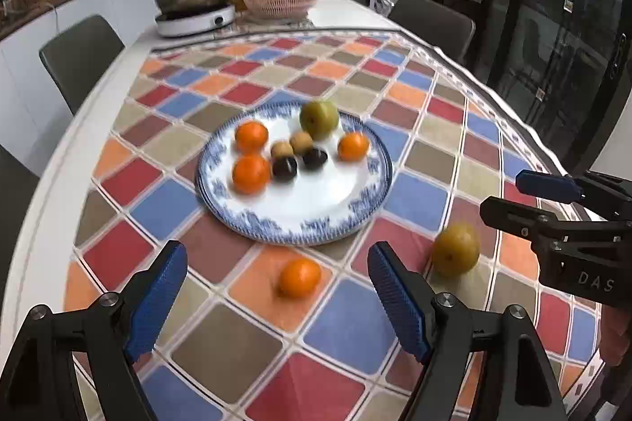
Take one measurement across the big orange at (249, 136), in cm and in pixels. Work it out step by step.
Physical size ≈ 3.8 cm
Opposite edges: (235, 139), (268, 134)
Size in the image = √((268 - 235)² + (139 - 134)²) = 33 px
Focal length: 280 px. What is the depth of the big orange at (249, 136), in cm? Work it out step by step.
Distance from the camera = focal length × physical size / size in the image = 280 × 3.8 / 33 = 32.2 cm
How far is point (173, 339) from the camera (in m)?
0.185
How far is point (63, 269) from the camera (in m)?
0.221
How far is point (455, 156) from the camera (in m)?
0.320
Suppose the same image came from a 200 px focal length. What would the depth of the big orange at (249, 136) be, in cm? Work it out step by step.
Distance from the camera = focal length × physical size / size in the image = 200 × 3.8 / 33 = 23.0 cm
